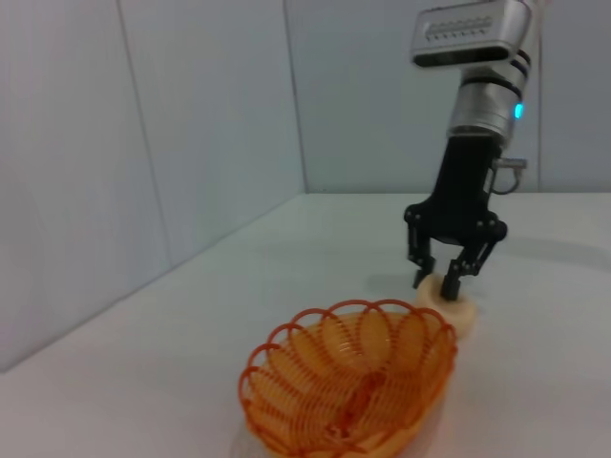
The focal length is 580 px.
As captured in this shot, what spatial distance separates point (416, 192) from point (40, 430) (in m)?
0.674

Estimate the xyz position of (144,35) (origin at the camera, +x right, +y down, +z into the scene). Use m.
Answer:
(-0.167, -0.213, 0.636)

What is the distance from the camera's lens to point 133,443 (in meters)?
0.401

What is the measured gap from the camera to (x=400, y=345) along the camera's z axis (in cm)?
46.8

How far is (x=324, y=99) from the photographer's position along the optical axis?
0.934 meters

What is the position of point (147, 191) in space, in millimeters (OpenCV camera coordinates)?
(-171, -45, 657)

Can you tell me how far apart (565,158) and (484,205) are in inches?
17.98

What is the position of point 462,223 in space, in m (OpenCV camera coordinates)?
(0.137, -0.007, 0.490)

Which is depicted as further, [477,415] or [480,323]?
[480,323]

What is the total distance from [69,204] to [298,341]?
0.266m

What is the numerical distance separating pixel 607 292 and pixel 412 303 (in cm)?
18.2

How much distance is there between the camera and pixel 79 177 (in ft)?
1.879

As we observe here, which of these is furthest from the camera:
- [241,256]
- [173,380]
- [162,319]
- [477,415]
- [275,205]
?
[275,205]

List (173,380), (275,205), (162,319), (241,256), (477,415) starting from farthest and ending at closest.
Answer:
1. (275,205)
2. (241,256)
3. (162,319)
4. (173,380)
5. (477,415)

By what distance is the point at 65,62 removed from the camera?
21.58 inches

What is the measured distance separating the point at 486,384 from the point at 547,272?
23.1 cm

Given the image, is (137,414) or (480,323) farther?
(480,323)

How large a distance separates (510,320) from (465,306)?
5.9cm

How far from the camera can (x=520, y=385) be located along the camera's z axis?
16.74 inches

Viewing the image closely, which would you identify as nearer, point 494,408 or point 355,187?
point 494,408

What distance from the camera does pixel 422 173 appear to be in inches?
36.36

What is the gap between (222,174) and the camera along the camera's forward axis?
78.2 cm

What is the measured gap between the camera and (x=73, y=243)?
0.573 m
